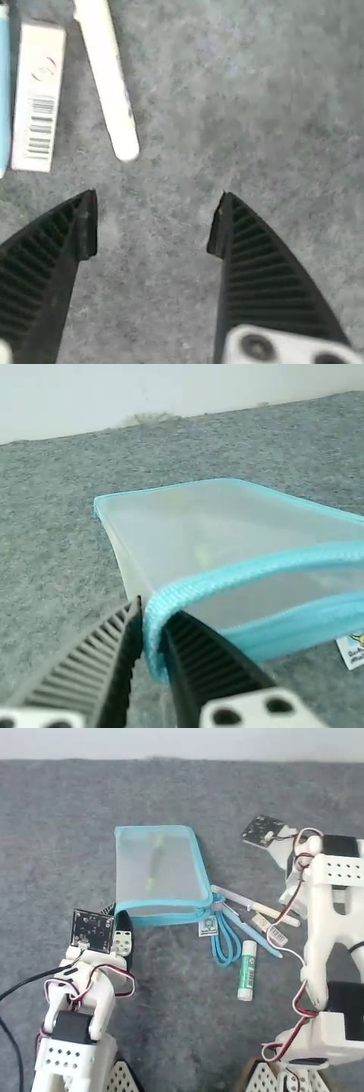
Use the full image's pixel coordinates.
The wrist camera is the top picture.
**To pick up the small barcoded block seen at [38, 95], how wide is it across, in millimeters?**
approximately 16 millimeters

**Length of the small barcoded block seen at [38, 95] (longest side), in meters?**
approximately 0.06 meters

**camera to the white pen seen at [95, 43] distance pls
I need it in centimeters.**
approximately 17 centimeters

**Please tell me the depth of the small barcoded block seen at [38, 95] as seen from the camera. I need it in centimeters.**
approximately 17 centimeters

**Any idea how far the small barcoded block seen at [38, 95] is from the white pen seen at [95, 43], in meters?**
approximately 0.03 meters

